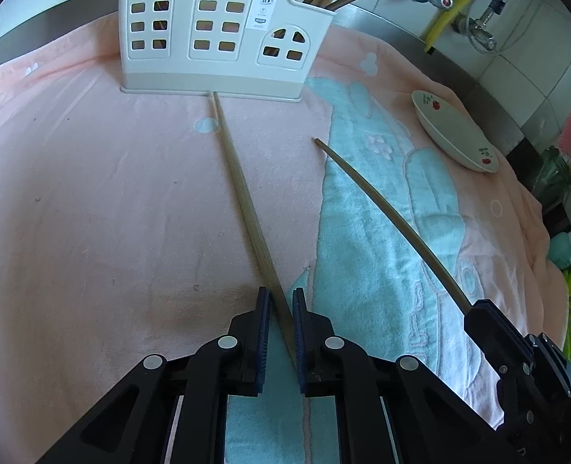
(1) Give me the range from the camera to the spot at pixel (380, 361). (in mm) A rough figure will do. Use a full sentence.
Solution: The range from the camera to the spot at pixel (380, 361) is 70 millimeters.
(2) Could you figure out which of the spot at pixel (246, 412) and the spot at pixel (393, 248) is farther away? Use a full sentence.
Solution: Of the spot at pixel (246, 412) and the spot at pixel (393, 248), the one with the larger depth is the spot at pixel (393, 248).
(3) Need the camera-distance difference: the spot at pixel (248, 328) minus the spot at pixel (134, 395). (in mm) A rough figure will do. Use a full sentence.
Solution: Seen from the camera, the spot at pixel (248, 328) lies further off than the spot at pixel (134, 395) by about 38 millimeters.
(4) how far away is the spot at pixel (169, 252) from the camera in this shot
(in mm) A rough figure will do. Use a full sentence.
Solution: In this image, the depth of the spot at pixel (169, 252) is roughly 122 millimeters.
(5) What distance separates the spot at pixel (366, 201) from the camera? (in mm) A rough figure will do. Use a full sentence.
Solution: Measured from the camera, the spot at pixel (366, 201) is 181 millimeters away.
